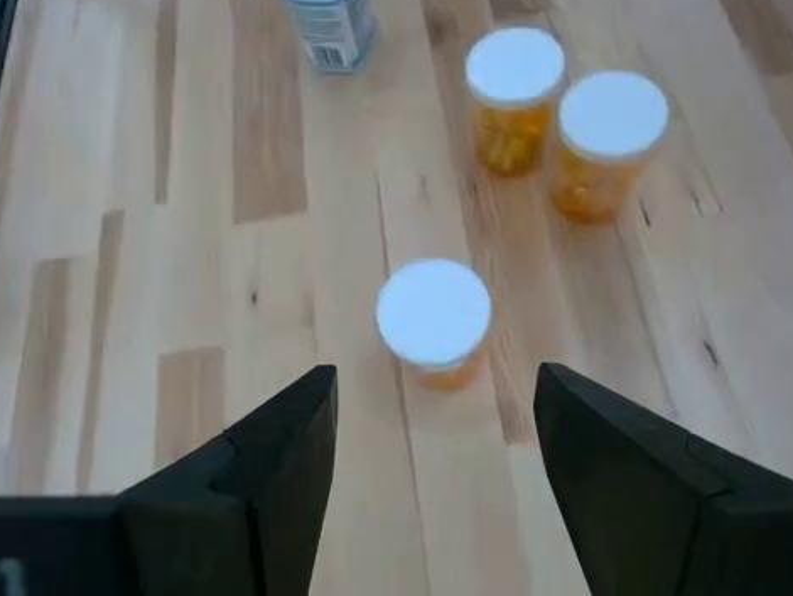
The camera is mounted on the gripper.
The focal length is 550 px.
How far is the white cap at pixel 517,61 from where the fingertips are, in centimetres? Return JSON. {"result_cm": 20.2}
